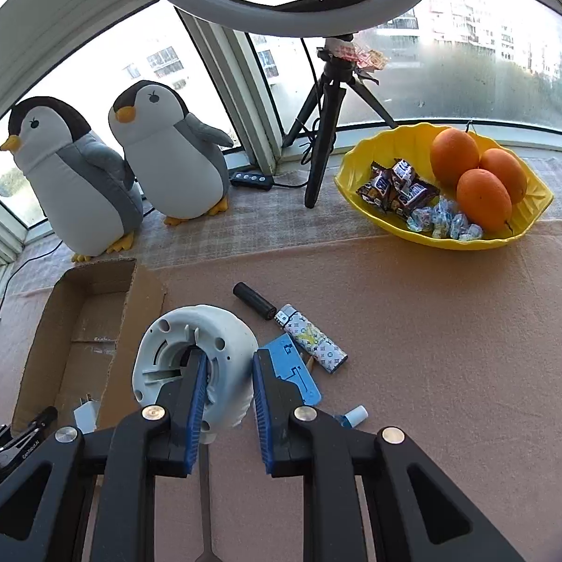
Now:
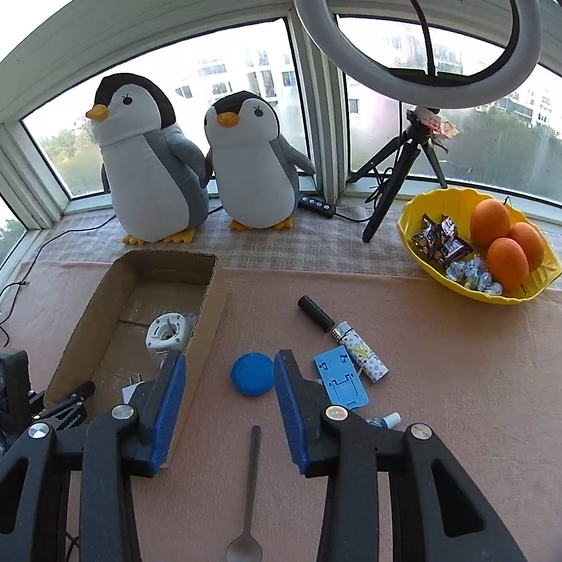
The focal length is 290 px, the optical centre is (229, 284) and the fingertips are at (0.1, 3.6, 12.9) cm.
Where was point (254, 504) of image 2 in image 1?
[211, 520]
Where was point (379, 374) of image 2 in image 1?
[334, 362]
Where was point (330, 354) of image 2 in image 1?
[273, 345]
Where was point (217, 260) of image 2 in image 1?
[138, 263]
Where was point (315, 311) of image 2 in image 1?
[251, 298]
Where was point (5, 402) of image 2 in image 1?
out of view
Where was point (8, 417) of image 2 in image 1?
out of view
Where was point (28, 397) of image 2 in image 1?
out of view
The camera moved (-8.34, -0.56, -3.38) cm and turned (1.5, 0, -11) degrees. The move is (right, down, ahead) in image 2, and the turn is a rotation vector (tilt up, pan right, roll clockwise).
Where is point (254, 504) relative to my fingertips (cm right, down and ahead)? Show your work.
In image 1: (211, 520)
Lens distortion: too large to triangulate
Depth by eye ≈ 22.9 cm
Right of the camera ≈ 2.5 cm
Down from the camera ≈ 22.3 cm
From the fingertips = (right, down, depth) − fingertips = (2.5, 22.3, 22.9) − (0.1, 3.6, 12.9) = (2.4, 18.7, 10.0) cm
Would closing now pinch that exact spot? no
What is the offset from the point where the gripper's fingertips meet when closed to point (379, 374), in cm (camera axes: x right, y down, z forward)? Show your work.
In image 1: (334, 362)
Lens distortion: too large to triangulate
Depth by eye ≈ 26.9 cm
Right of the camera ≈ 16.1 cm
Down from the camera ≈ 9.7 cm
From the fingertips = (right, down, depth) − fingertips = (16.1, 9.7, 26.9) − (0.1, 3.6, 12.9) = (16.0, 6.1, 14.0) cm
Would closing now pinch that exact spot? no
